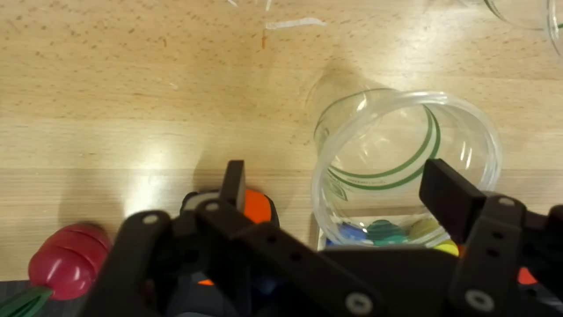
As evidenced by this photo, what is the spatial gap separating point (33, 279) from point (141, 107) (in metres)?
0.14

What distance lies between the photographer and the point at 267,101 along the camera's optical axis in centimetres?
22.4

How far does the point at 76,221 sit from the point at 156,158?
0.286 ft

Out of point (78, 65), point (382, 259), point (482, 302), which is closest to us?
point (482, 302)

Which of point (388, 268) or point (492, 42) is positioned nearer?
point (388, 268)

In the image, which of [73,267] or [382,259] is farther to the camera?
[73,267]

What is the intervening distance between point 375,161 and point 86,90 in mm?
213

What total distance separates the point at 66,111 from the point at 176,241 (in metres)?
0.17

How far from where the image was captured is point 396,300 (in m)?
0.07

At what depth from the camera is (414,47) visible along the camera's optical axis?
0.22 meters

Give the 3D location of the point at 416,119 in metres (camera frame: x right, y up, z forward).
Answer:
(0.102, 0.030, 0.245)

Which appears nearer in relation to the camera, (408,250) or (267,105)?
(408,250)

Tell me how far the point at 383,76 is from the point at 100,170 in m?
0.21

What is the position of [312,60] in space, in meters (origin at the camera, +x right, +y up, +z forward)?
(0.020, 0.066, 0.214)

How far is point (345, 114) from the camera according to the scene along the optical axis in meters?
0.23

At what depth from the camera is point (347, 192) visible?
26.6 centimetres

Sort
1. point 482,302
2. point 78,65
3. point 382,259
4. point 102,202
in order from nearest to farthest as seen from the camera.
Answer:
point 482,302, point 382,259, point 78,65, point 102,202

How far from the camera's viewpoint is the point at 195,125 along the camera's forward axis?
0.23m

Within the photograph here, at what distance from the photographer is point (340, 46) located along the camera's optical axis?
8.36 inches

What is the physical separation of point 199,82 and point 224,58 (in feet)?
0.08

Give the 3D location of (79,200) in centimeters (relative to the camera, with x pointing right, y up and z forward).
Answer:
(-15.4, -3.1, 24.6)

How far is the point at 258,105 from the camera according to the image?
225 millimetres

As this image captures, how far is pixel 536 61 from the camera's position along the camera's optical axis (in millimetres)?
228
